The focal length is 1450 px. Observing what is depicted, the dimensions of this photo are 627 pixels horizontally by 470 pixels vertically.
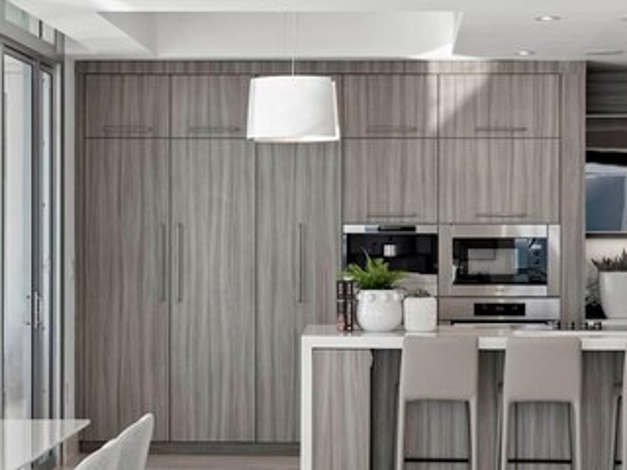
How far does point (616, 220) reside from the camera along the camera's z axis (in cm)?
928

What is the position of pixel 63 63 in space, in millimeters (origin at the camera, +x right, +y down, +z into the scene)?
(-1545, -1060, 8974)

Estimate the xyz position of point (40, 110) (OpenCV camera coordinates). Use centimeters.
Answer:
(-161, -73, 853)

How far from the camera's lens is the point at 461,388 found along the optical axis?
7.17 meters

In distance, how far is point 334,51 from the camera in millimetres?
9160

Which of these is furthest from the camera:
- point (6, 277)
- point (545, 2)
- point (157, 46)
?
point (157, 46)

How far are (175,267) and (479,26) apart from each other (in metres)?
2.86

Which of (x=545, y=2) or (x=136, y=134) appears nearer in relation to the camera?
(x=545, y=2)

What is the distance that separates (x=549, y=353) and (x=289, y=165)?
2743 millimetres

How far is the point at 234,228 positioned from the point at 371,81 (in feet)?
4.23

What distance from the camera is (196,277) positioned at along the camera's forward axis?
9.34 metres

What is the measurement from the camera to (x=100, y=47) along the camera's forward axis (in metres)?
8.70

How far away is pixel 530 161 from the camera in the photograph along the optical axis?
9147 millimetres

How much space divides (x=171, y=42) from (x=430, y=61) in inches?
64.7

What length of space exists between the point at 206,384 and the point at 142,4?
327cm

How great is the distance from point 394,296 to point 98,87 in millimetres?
2816

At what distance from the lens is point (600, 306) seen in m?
9.46

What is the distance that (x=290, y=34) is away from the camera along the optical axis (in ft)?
30.2

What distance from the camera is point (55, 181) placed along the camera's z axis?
8.89m

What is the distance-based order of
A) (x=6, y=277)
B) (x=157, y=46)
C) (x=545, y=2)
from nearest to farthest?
(x=545, y=2)
(x=6, y=277)
(x=157, y=46)

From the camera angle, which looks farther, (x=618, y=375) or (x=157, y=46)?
(x=157, y=46)

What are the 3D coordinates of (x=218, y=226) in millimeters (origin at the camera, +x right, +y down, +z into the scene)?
(-613, -57, 9339)

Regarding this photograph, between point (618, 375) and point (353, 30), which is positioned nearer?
point (618, 375)
